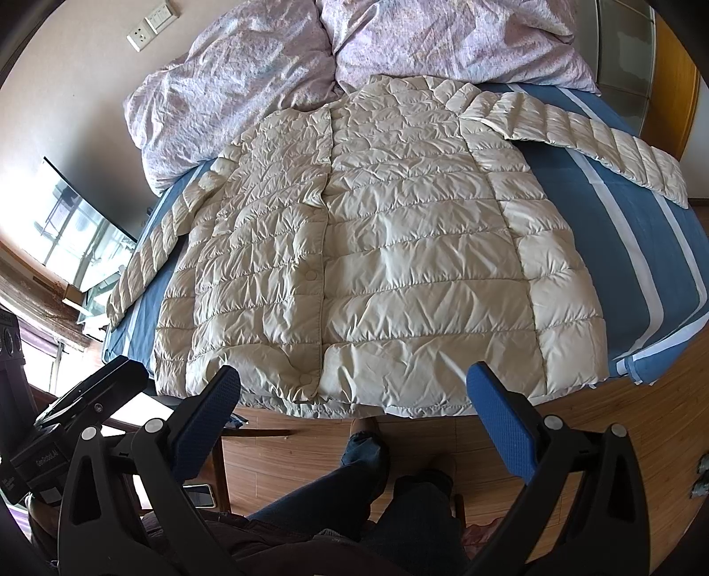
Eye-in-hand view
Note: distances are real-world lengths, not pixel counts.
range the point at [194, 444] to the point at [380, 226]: 243 mm
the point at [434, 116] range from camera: 327 mm
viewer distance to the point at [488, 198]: 234 mm
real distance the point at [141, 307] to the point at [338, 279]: 433 mm
